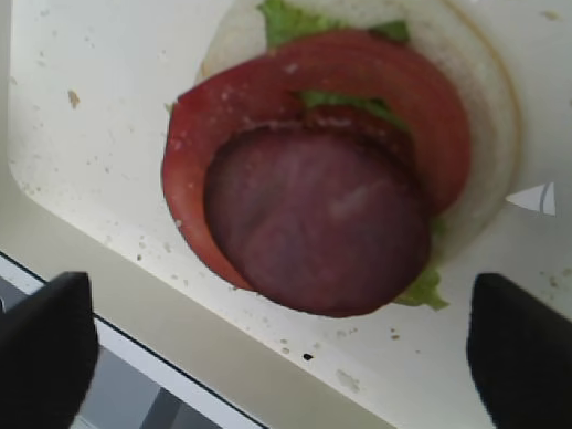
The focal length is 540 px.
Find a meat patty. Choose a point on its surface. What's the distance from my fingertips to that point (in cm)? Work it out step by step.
Where the fingertips would meet: pixel (282, 314), depth ≈ 11.9 cm
Meat patty: pixel (318, 218), depth ≈ 13.5 cm
Ahead = object depth − fingertip depth = 13.5 − 11.9 = 1.6 cm
Right of the fingertips ≈ 0.9 cm
Down from the fingertips ≈ -2.0 cm
Total distance = √(ahead² + right² + down²) = √(1.6² + 0.9² + (-2.0)²) = 2.7 cm
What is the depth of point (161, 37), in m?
0.175
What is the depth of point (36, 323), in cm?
9.4
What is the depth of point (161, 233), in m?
0.214
